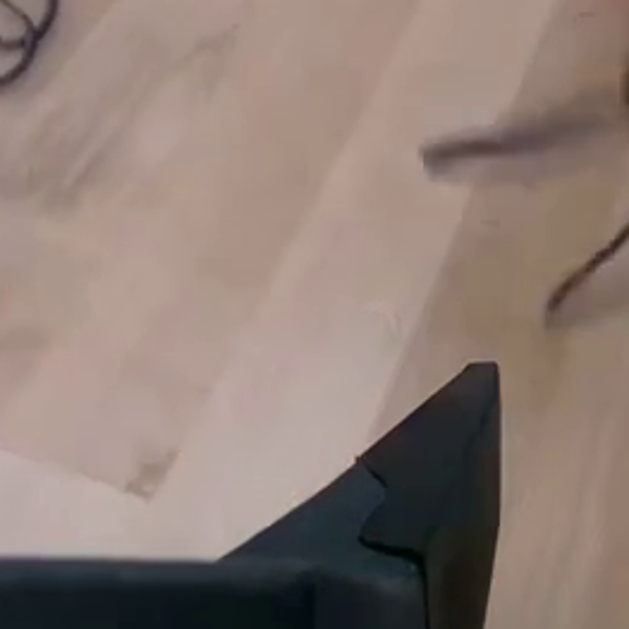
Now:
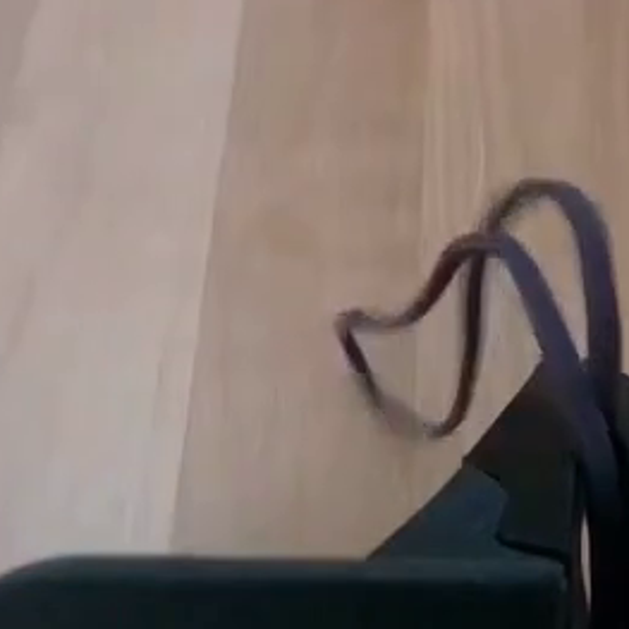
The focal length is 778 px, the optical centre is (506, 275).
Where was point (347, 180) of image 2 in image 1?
[553, 223]
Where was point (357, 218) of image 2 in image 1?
[552, 251]
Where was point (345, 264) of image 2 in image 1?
[535, 278]
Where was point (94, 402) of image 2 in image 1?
[358, 314]
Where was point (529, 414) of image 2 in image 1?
on the gripper
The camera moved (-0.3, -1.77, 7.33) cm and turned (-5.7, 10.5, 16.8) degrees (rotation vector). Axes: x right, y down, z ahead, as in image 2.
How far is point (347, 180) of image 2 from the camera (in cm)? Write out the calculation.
Same point in image 1: (553, 223)
Lens distortion: small
Corrected for the turn = (553, 223) rotated by (5.7, -10.5, -16.8) degrees = (383, 154)
Disparity in x = 383 − 347 = 36 px
Pixels from centre = 383 − 506 = -123 px
Depth = (focal length × move right − pixels from centre × move ahead) / disparity = (778 × (-0.3) − (-123) × 7.33) / 36 = (-233.4 − (-901.59)) / 36 = 668.19 / 36 = 18.6 cm
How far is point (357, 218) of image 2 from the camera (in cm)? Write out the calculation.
Same point in image 1: (552, 251)
Lens distortion: small
Corrected for the turn = (552, 251) rotated by (5.7, -10.5, -16.8) degrees = (390, 182)
Disparity in y = 182 − 218 = -36 px
Pixels from centre = 182 − 275 = -93 px
Depth = (focal length × move down − pixels from centre × move ahead) / disparity = (778 × (-1.77) − (-93) × 7.33) / (-36) = (-1377.06 − (-681.69)) / (-36) = -695.37 / (-36) = 19.3 cm
